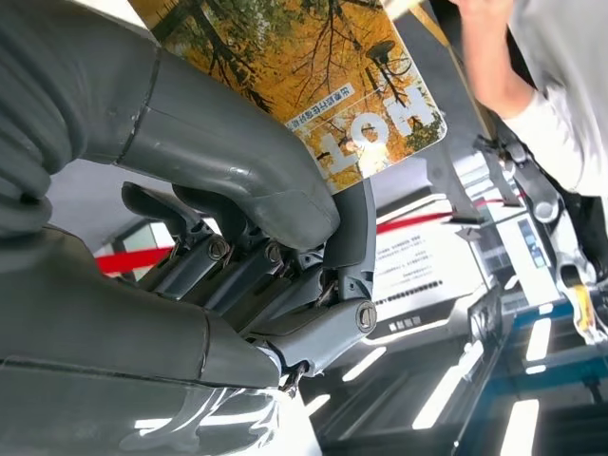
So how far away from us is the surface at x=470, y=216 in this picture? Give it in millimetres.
Approx. 3311 millimetres

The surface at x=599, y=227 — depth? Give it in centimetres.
Approx. 164.6 centimetres

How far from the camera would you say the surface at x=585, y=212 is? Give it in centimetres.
Approx. 169.3 centimetres

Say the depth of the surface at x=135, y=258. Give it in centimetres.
Approx. 101.5 centimetres

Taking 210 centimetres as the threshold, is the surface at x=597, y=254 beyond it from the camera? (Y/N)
N

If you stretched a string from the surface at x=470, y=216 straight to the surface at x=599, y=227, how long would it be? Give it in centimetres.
Approx. 167.3 centimetres

